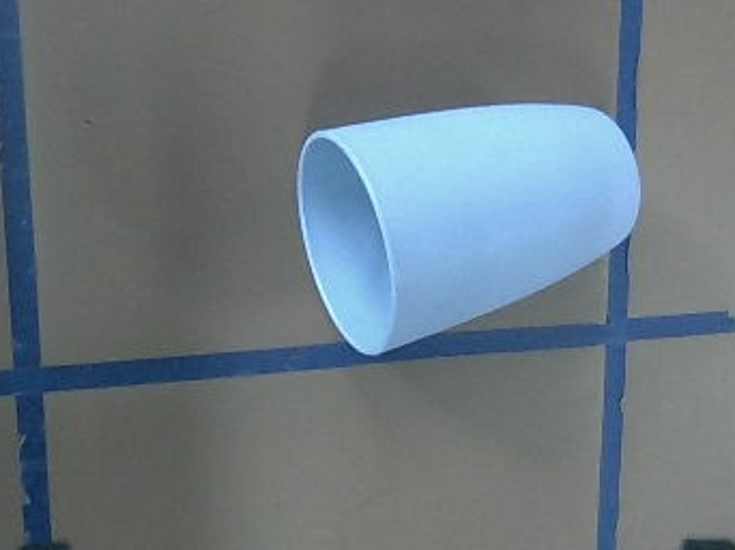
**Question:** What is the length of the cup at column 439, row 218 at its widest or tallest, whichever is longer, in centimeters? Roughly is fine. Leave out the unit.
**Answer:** 12

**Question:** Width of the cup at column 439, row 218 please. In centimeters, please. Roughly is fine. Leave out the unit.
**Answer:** 7

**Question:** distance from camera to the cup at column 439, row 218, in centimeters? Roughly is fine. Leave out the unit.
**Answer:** 32

